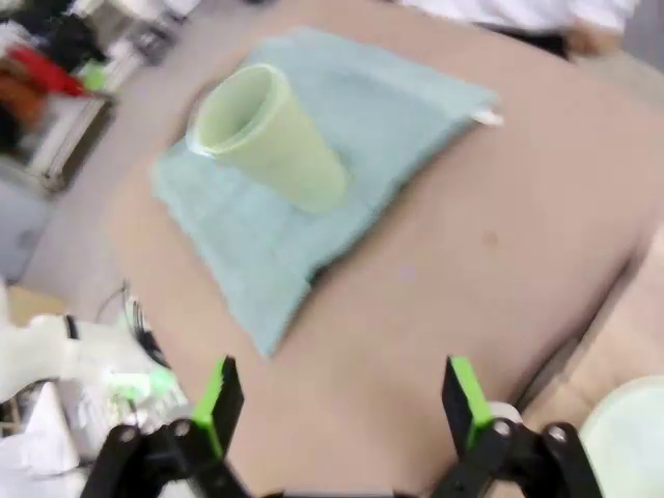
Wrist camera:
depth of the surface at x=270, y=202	44.0 cm
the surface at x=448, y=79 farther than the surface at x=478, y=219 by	5.7 cm
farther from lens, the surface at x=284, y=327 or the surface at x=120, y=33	the surface at x=120, y=33
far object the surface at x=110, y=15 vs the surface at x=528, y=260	the surface at x=110, y=15
